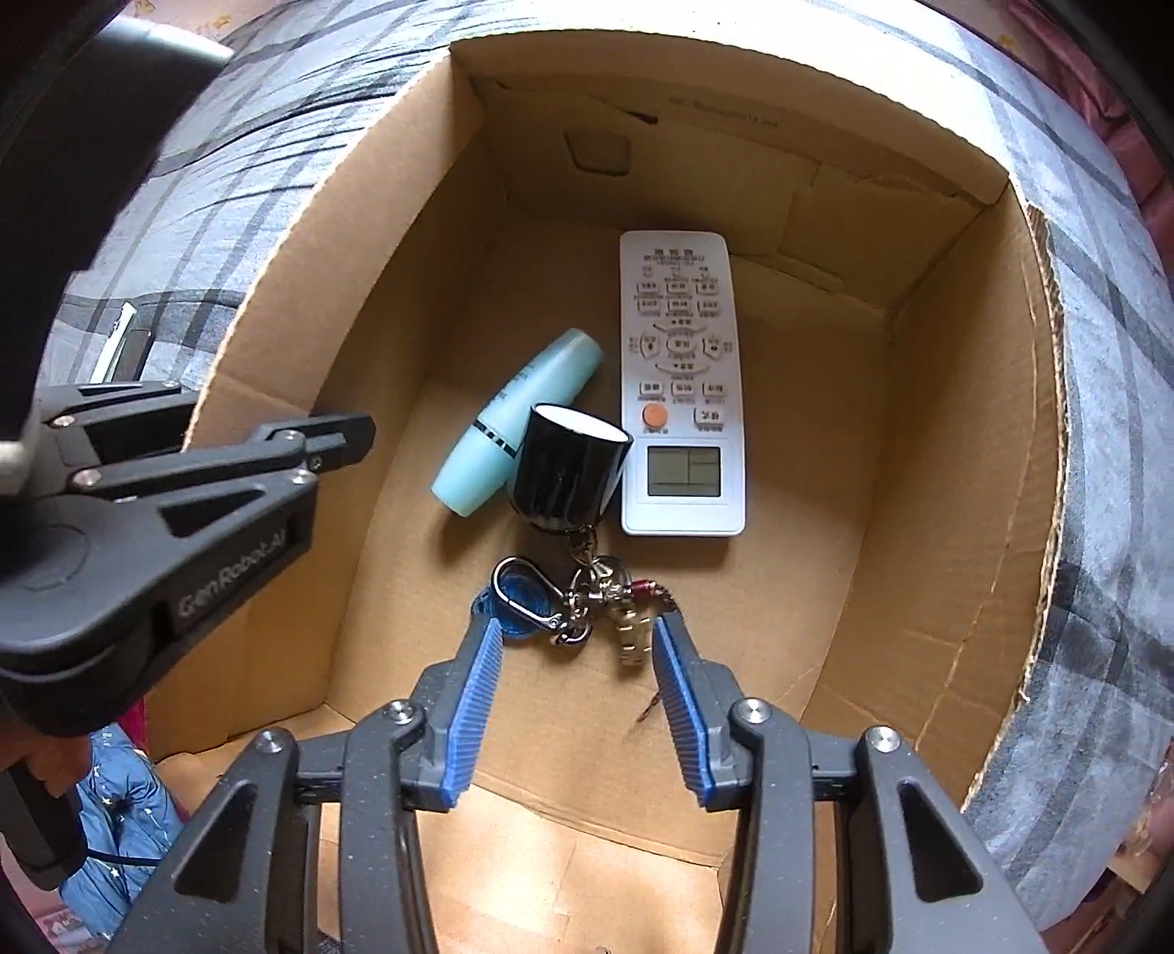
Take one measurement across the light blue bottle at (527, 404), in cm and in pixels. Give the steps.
Physical size ~ 8.8 cm
Opposite edges: (447, 508), (583, 332)
Apparent size = sqrt((583 - 447)**2 + (508 - 332)**2) = 222 px
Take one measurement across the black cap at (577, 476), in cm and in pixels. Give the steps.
Physical size ~ 3.5 cm
Opposite edges: (516, 454), (614, 490)
Apparent size = sqrt((614 - 516)**2 + (490 - 454)**2) = 104 px
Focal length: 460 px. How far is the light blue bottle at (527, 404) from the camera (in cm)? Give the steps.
Depth = focal length * physical size / apparent size = 460 * 8.8 / 222 = 18.2 cm
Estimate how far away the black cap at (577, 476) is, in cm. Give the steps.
Depth = focal length * physical size / apparent size = 460 * 3.5 / 104 = 15.5 cm
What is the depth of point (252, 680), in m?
0.136
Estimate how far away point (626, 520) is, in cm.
16.7
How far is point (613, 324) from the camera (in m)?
0.189
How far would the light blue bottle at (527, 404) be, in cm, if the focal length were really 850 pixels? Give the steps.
Depth = focal length * physical size / apparent size = 850 * 8.8 / 222 = 33.7 cm
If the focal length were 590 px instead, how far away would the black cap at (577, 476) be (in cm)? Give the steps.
Depth = focal length * physical size / apparent size = 590 * 3.5 / 104 = 19.9 cm
